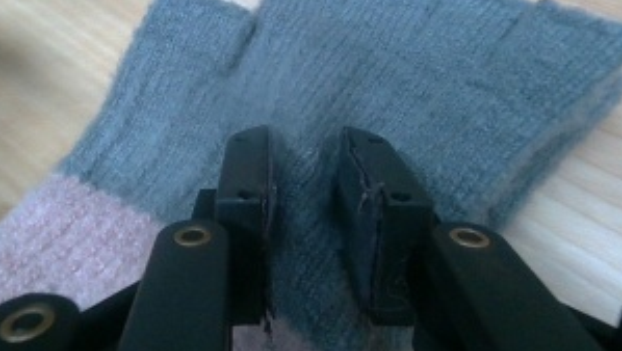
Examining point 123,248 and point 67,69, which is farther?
point 67,69

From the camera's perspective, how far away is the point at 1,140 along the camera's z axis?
138 mm

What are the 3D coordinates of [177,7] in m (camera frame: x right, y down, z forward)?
(-0.039, -0.049, 0.125)

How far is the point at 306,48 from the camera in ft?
0.364

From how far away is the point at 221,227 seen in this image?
0.238 ft

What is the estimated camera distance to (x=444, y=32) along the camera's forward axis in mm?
108

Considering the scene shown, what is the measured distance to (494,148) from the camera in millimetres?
99

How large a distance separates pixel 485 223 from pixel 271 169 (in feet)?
0.152

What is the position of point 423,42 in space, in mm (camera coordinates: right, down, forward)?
(26, -32, 108)

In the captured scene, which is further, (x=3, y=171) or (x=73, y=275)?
(x=3, y=171)

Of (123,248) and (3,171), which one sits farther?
(3,171)

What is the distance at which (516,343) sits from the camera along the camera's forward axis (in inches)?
2.12

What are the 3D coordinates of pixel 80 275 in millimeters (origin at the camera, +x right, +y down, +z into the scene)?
(-52, 22, 97)

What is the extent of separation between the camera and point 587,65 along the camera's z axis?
0.337ft

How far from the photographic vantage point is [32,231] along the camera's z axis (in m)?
0.104

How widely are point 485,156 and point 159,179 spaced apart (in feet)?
0.235

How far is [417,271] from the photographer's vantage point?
3.06 inches

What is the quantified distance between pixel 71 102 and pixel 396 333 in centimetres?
12.0

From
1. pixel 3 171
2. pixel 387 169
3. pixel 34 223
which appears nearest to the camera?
pixel 387 169

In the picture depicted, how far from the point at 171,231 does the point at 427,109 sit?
6.2cm

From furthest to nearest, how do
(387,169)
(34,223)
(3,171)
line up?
(3,171) > (34,223) > (387,169)

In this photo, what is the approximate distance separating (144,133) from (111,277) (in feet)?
0.112

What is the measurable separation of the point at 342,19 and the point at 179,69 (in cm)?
4.3
